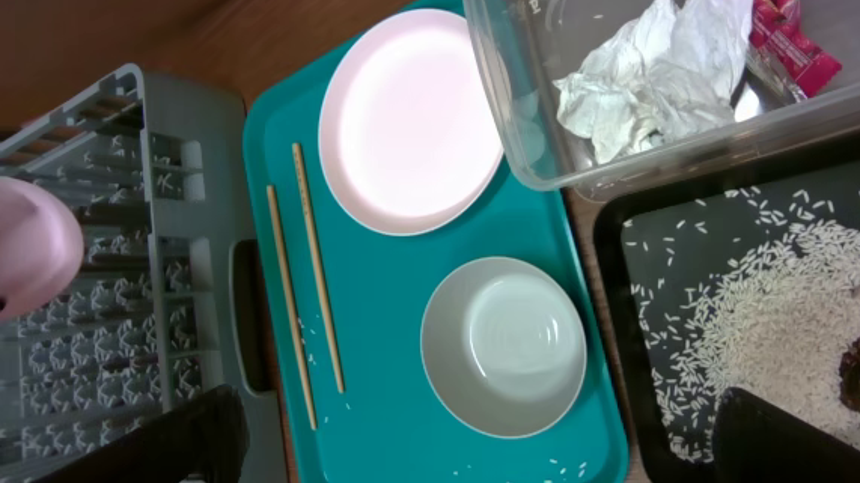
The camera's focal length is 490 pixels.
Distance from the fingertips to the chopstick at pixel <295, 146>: 43.6 cm.
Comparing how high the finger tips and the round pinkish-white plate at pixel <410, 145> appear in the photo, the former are lower.
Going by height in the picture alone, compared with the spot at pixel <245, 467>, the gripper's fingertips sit higher.
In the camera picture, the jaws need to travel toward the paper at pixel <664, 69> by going up.
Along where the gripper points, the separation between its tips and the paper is 22.8 cm.
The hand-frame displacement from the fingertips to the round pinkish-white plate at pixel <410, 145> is 5.9 cm left, 3.2 cm down and 33.5 cm forward.
